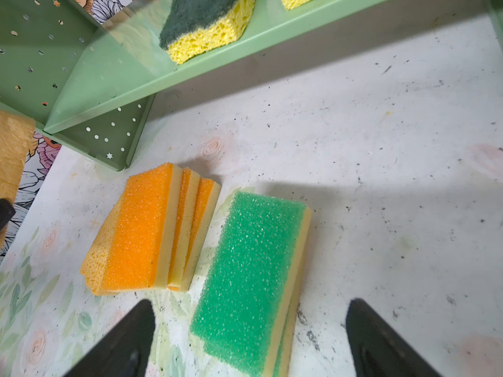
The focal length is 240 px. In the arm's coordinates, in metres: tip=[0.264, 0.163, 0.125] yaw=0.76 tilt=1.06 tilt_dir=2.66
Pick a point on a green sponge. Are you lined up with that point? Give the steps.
Green sponge: pixel (239, 319)
Going straight down, the gripper lands at: (324, 313)
Offset right in the image ≈ -0.052 m
Offset up in the image ≈ -0.003 m
Image right, in the arm's axes = (cos(yaw), sin(yaw)) = (cos(0.76), sin(0.76)) = (0.725, 0.689)
Image up, in the arm's axes = (-sin(yaw), cos(yaw)) = (-0.689, 0.725)
Move = offset right × image right + offset up × image up = -0.052 × (0.725, 0.689) + (-0.003) × (-0.689, 0.725) = (-0.036, -0.038) m
Target = tip + move = (0.264, 0.163) + (-0.036, -0.038) = (0.228, 0.125) m
Length of the move = √((-0.036)² + (-0.038)²) = 0.052 m
Lined up (within 0.02 m)? 0.052 ≥ 0.02, so no
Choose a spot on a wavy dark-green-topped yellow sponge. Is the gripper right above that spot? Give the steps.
Wavy dark-green-topped yellow sponge: pixel (212, 0)
Going straight down, the gripper lands at: (324, 313)
Offset right in the image ≈ -0.009 m
Offset up in the image ≈ 0.169 m
Image right, in the arm's axes = (cos(yaw), sin(yaw)) = (cos(0.76), sin(0.76)) = (0.725, 0.689)
Image up, in the arm's axes = (-sin(yaw), cos(yaw)) = (-0.689, 0.725)
Move = offset right × image right + offset up × image up = -0.009 × (0.725, 0.689) + 0.169 × (-0.689, 0.725) = (-0.123, 0.116) m
Target = tip + move = (0.264, 0.163) + (-0.123, 0.116) = (0.141, 0.279) m
Length of the move = √((-0.123)² + 0.116²) = 0.169 m
Lined up (within 0.02 m)? 0.169 ≥ 0.02, so no
